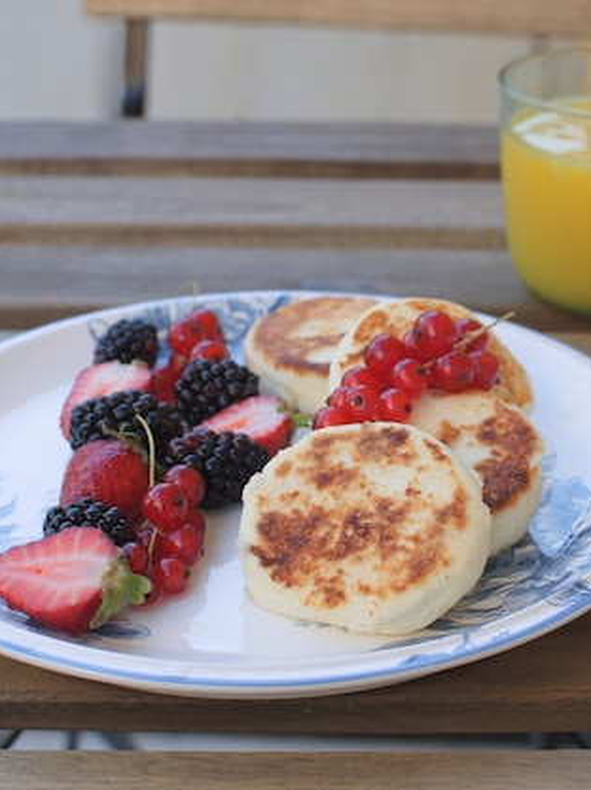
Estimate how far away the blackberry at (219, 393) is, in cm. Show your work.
Edges: (175, 407), (249, 368)
True span ≈ 2.6 cm
Span in pixels = √((249 - 175)² + (407 - 368)²) = 84 px
Focal length ≈ 2030 px
Depth = focal length · true span / span in pixels = 2030 · 2.6 / 84 = 62.8 cm
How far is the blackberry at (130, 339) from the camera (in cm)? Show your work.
Edges: (95, 344), (159, 344)
True span ≈ 2.0 cm
Span in pixels = 159 - 95 = 64 px
Depth = focal length · true span / span in pixels = 2030 · 2.0 / 64 = 63.4 cm
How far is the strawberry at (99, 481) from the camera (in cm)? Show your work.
Edges: (66, 467), (149, 487)
True span ≈ 2.4 cm
Span in pixels = √((149 - 66)² + (487 - 467)²) = 85 px
Depth = focal length · true span / span in pixels = 2030 · 2.4 / 85 = 57.3 cm
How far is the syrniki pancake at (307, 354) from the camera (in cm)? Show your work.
Edges: (362, 296), (299, 412)
True span ≈ 4.2 cm
Span in pixels = √((362 - 299)² + (412 - 296)²) = 132 px
Depth = focal length · true span / span in pixels = 2030 · 4.2 / 132 = 64.6 cm
